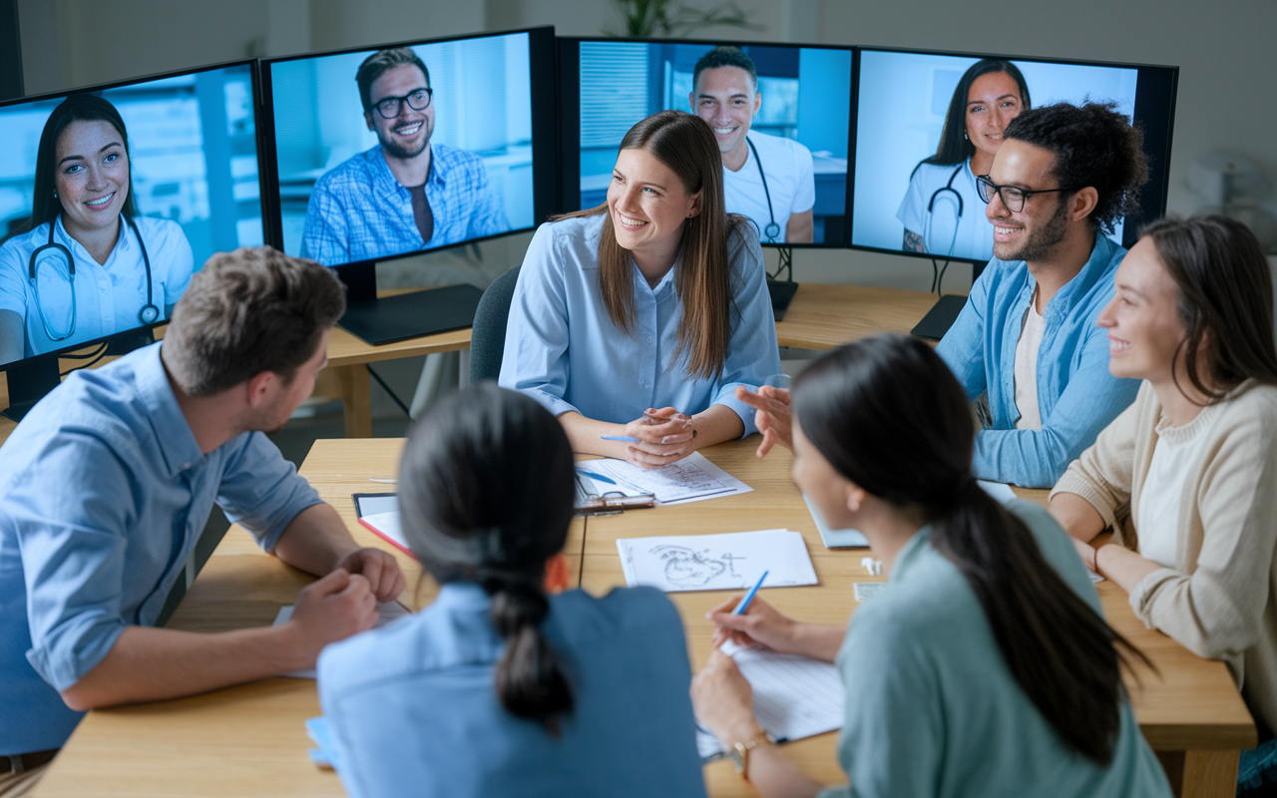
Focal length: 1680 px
Q1. Which of the black eyeglasses seen at [1008, 193] or the monitor stand seen at [402, 308] is the shorter distance from the camera?
A1. the black eyeglasses

Q2. From where this photo was taken, how far away is the computer monitor seen at [945, 152]?
A2. approx. 3.37 metres

Q3. Which has more distance from the camera: the spot at [34, 288] or the woman with long brown hair seen at [942, 615]?
A3. the spot at [34, 288]

Q4. So is the paper with hand-drawn diagram seen at [716, 561] further from the camera than 1 metre, would you say?
A4. yes

Q5. Tell me the distance from the viewpoint to the spot at [964, 163].
A5. approx. 3.35 metres

Q6. Depth estimate for the spot at [924, 76], please.
A6. approx. 3.37 metres

